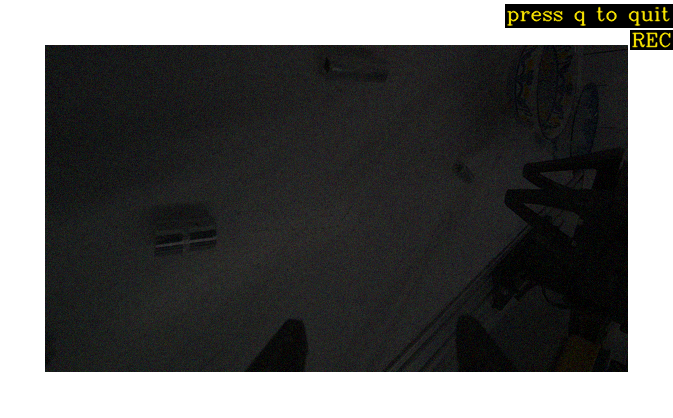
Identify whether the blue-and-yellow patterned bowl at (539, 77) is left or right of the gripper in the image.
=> right
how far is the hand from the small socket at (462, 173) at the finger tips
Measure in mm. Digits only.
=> 237
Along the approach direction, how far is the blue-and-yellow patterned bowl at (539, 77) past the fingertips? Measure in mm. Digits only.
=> 227
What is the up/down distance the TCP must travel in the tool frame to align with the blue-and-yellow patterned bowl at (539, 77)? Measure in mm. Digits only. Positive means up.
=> 43
